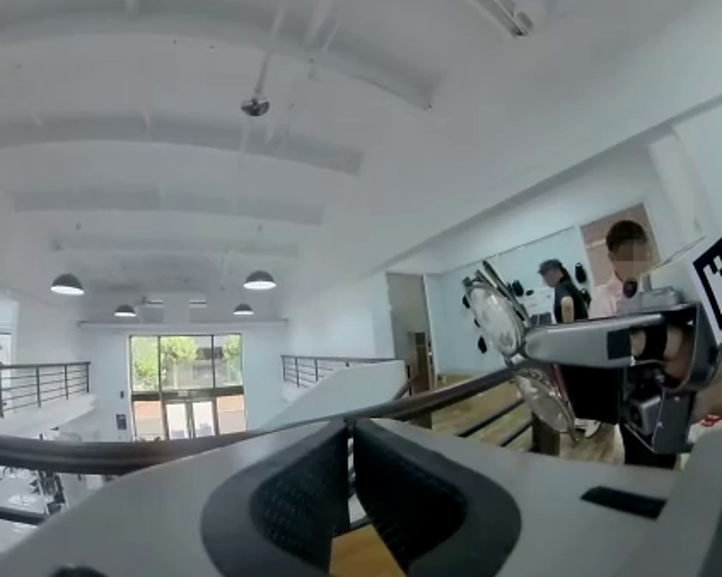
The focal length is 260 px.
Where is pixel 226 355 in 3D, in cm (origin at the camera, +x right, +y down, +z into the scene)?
(-336.9, 168.8, 584.2)

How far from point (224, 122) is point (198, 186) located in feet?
4.464

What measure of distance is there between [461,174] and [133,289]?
710.5 centimetres

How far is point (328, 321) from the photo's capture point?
4.733 meters

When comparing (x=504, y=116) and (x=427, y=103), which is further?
(x=427, y=103)

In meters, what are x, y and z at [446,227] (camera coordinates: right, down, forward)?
(0.816, -0.580, 2.383)

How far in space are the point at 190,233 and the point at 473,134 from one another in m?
4.841

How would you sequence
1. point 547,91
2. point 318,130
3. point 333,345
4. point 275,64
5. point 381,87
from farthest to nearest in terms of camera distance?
point 333,345
point 318,130
point 381,87
point 275,64
point 547,91

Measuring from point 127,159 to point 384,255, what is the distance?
3614 mm

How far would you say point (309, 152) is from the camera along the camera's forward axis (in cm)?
315.2

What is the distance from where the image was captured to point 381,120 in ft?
8.982

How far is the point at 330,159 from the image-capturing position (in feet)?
10.856

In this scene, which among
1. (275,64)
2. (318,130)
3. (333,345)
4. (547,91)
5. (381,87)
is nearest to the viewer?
(547,91)

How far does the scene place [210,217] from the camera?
398.3cm

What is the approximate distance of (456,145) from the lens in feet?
7.140

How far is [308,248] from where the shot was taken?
5.213 metres

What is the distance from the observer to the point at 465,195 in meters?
2.181

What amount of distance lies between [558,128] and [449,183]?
1057 millimetres

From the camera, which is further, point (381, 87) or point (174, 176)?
point (174, 176)

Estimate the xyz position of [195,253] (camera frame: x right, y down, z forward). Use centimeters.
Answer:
(-330.6, -72.5, 457.7)

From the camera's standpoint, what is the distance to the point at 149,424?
4969 mm

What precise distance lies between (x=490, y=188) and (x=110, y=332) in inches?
327.90

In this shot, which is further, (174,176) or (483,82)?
(174,176)
